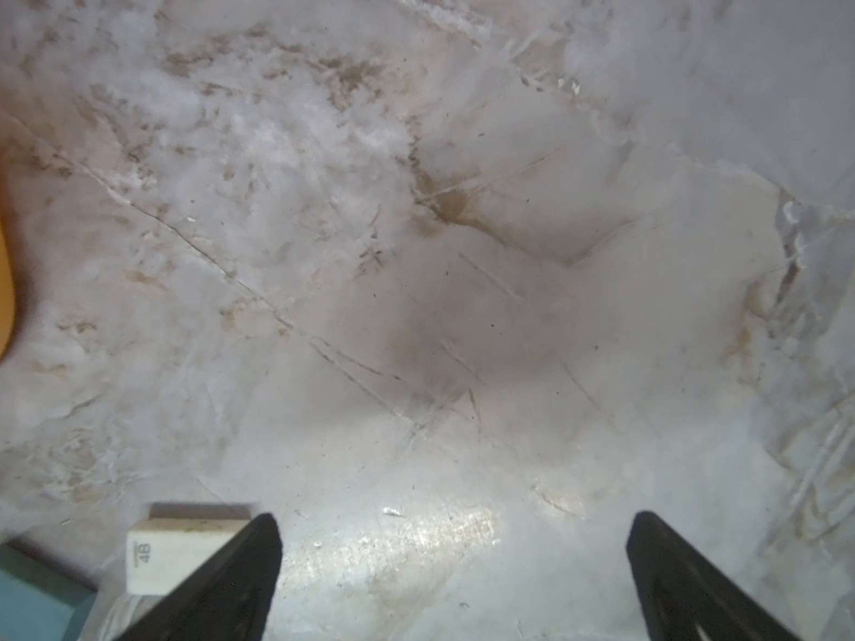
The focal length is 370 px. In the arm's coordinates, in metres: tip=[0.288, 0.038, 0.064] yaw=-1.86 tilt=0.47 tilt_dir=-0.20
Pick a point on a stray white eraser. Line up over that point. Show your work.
Stray white eraser: pixel (168, 545)
Going straight down, the gripper lands at: (465, 460)
Error right in the image: about -0.113 m
Error up in the image: about -0.030 m
Image right, in the arm's axes = (cos(yaw), sin(yaw)) = (cos(-1.86), sin(-1.86)) = (-0.285, -0.958)
Image up, in the arm's axes = (-sin(yaw), cos(yaw)) = (0.958, -0.285)
Move = error right * image right + error up * image up = -0.113 * (-0.285, -0.958) + (-0.030) * (0.958, -0.285) = (0.003, 0.117) m
Goal = tip + move = (0.288, 0.038) + (0.003, 0.117) = (0.291, 0.155) m
Length of the move = sqrt(0.003^2 + 0.117^2) = 0.117 m
Lined up before the move (within 0.02 m)? 0.117 >= 0.02, so no
